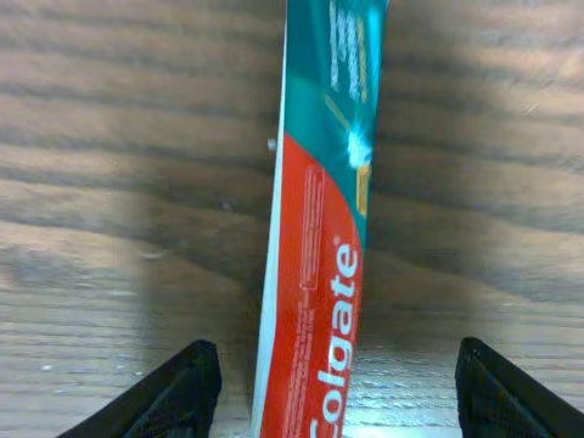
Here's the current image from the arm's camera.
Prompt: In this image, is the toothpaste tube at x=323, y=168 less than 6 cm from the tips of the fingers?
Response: yes

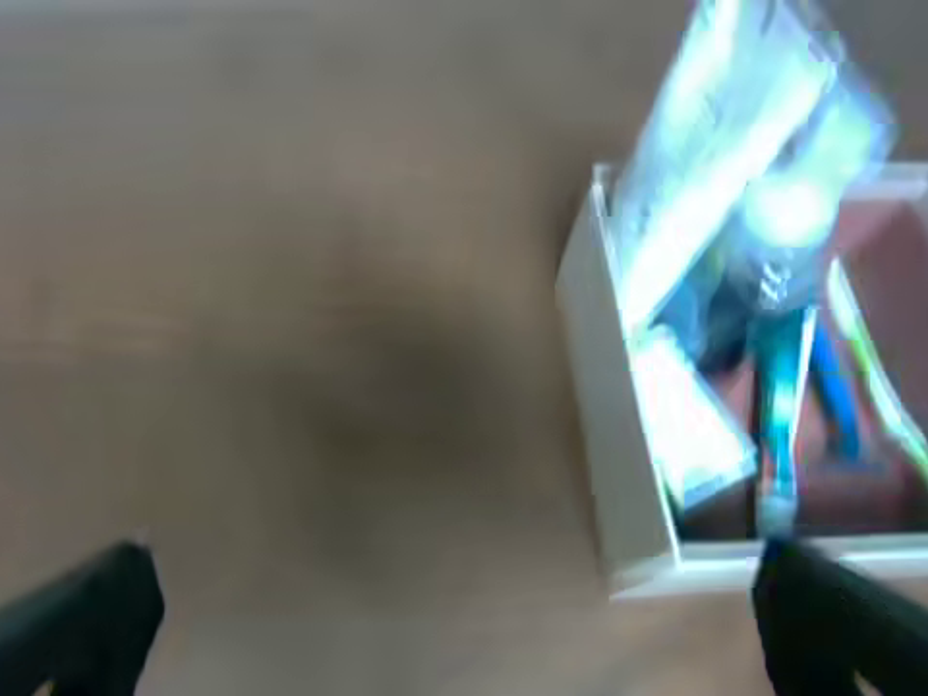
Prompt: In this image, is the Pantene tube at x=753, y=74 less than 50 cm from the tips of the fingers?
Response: yes

